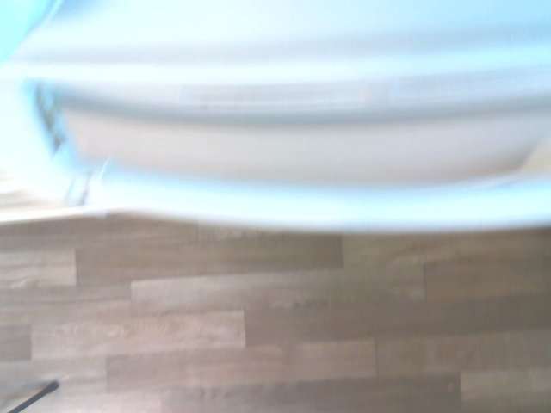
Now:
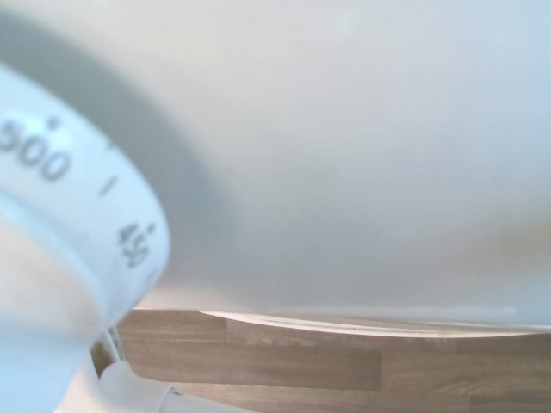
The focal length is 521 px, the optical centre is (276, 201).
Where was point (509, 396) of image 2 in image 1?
[457, 260]
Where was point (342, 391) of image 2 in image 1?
[308, 272]
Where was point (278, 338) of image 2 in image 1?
[246, 231]
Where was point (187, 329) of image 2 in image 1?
[160, 231]
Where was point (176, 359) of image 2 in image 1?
[154, 259]
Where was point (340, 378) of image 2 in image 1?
[306, 260]
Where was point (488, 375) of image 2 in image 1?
[438, 244]
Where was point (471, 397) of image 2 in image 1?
[423, 265]
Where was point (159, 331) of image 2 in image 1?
[134, 236]
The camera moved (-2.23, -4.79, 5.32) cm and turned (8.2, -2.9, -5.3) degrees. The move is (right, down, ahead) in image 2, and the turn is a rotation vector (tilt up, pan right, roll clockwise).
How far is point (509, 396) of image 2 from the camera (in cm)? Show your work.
Same point in image 1: (457, 260)
Lens distortion: small
Corrected for the turn = (457, 260) rotated by (-8.2, 2.9, 5.3) degrees = (483, 358)
Disparity in y = 358 − 396 = -38 px
Pixels from centre = 358 − 201 = 157 px
Depth = (focal length × move down − pixels from centre × move ahead) ÷ disparity = (521 × (-4.79) − 157 × 5.32) ÷ (-38) = (-2495.59 − 835.24) ÷ (-38) = -3330.83 ÷ (-38) = 87.7 cm
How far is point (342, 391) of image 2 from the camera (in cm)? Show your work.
Same point in image 1: (308, 272)
Lens distortion: small
Corrected for the turn = (308, 272) rotated by (-8.2, 2.9, 5.3) degrees = (326, 354)
Disparity in y = 354 − 391 = -37 px
Pixels from centre = 354 − 201 = 153 px
Depth = (focal length × move down − pixels from centre × move ahead) ÷ disparity = (521 × (-4.79) − 153 × 5.32) ÷ (-37) = (-2495.59 − 813.96) ÷ (-37) = -3309.55 ÷ (-37) = 89.4 cm
